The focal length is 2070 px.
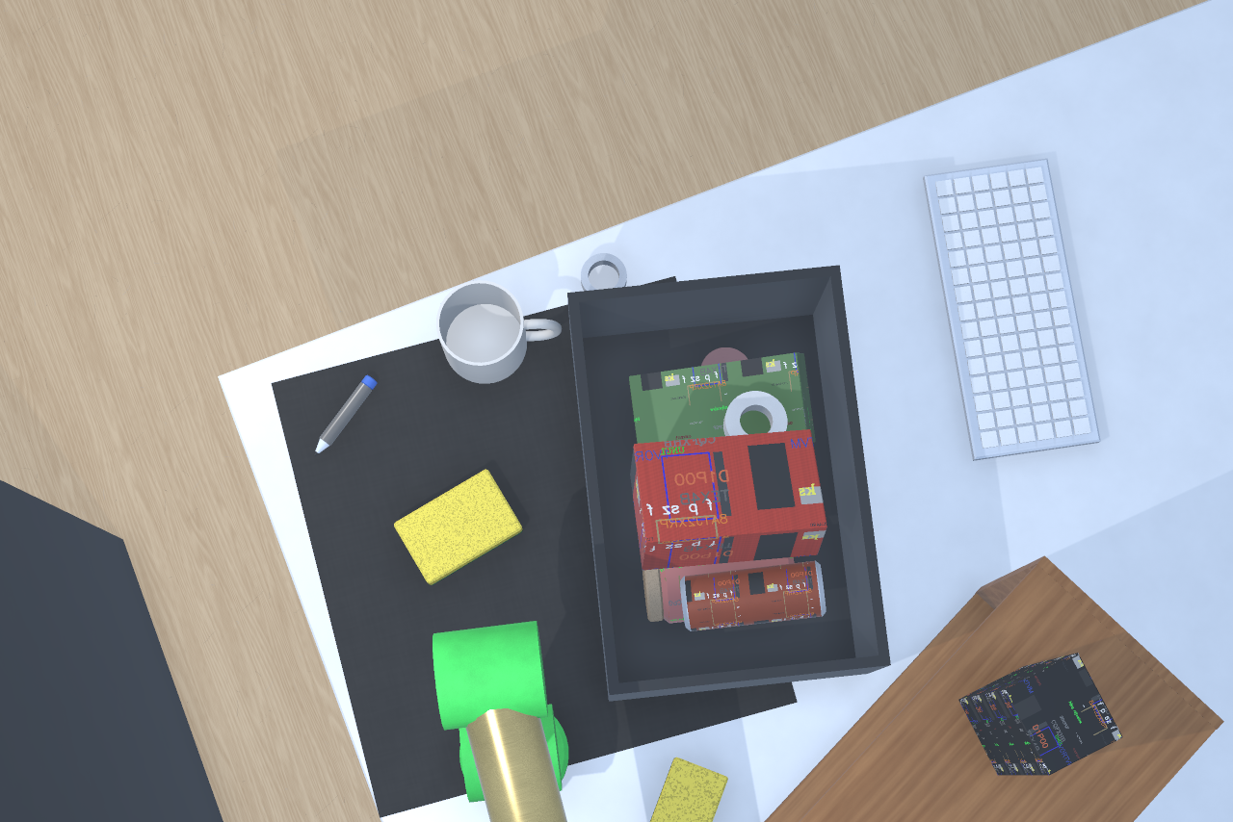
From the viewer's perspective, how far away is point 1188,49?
7.150 ft

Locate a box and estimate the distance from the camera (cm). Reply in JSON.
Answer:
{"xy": [727, 500], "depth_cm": 189.1}

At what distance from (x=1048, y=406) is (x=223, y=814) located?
4.158 feet

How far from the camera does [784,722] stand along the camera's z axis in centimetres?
205.5

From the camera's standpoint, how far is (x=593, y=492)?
1.922 meters

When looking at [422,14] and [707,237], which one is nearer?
[707,237]

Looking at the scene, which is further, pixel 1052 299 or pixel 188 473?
pixel 188 473

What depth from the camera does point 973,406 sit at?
209.7 cm

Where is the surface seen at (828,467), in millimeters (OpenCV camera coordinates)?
(216, 57, 2096)

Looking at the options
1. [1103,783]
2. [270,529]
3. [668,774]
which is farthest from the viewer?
[270,529]

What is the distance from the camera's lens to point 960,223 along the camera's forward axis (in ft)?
6.989

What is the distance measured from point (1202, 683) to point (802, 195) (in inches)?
25.14

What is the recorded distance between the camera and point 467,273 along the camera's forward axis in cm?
285.8

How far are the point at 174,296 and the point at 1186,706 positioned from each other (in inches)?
62.96

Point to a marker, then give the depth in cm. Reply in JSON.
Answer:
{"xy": [346, 413], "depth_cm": 209.1}

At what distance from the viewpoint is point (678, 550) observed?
1.893 meters

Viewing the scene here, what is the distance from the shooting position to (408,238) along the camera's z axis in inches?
112.86

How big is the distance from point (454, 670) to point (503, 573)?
380 mm

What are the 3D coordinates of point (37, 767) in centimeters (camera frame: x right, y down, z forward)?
(-54.1, 33.3, 192.8)
